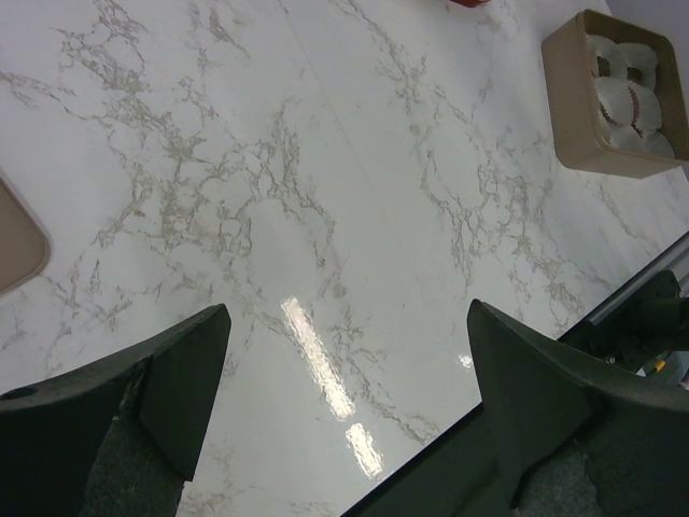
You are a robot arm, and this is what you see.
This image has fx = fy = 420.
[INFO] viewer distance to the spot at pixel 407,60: 0.458 m.
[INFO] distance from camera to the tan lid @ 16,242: 0.291 m.
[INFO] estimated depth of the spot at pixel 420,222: 0.430 m.
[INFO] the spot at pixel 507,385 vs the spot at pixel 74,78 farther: The spot at pixel 74,78.
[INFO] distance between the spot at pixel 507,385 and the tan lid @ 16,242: 0.332 m.
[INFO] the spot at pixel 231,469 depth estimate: 0.325 m.
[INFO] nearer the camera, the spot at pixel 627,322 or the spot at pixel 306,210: The spot at pixel 306,210.
